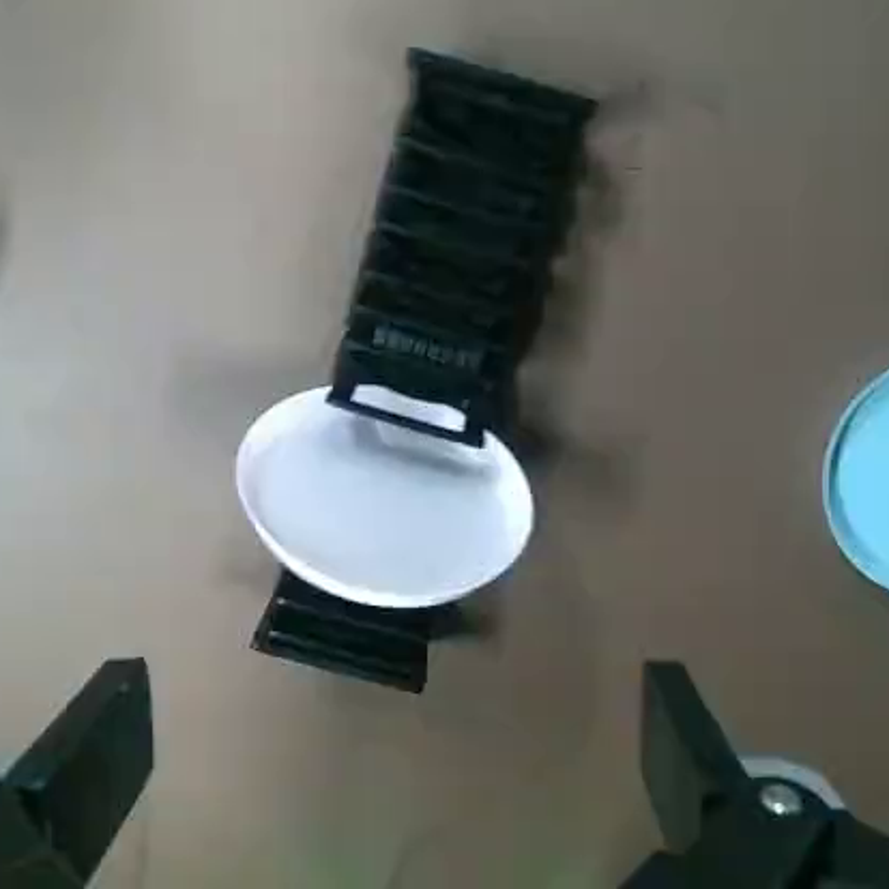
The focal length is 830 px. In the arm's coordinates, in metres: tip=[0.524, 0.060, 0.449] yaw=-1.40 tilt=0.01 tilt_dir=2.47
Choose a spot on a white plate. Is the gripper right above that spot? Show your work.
White plate: pixel (385, 514)
Going straight down, the gripper lands at: (442, 383)
Error right in the picture ≈ -0.035 m
Error up in the picture ≈ -0.076 m
Picture right, in the arm's axes = (cos(yaw), sin(yaw)) = (cos(-1.40), sin(-1.40)) = (0.170, -0.985)
Picture up, in the arm's axes = (-sin(yaw), cos(yaw)) = (0.985, 0.170)
Move = error right × picture right + error up × picture up = -0.035 × (0.170, -0.985) + (-0.076) × (0.985, 0.170) = (-0.081, 0.022) m
New position = tip + move = (0.524, 0.060) + (-0.081, 0.022) = (0.443, 0.082) m
Length of the move = √((-0.081)² + 0.022²) = 0.084 m
Lined up (within 0.02 m)? 0.084 ≥ 0.02, so no
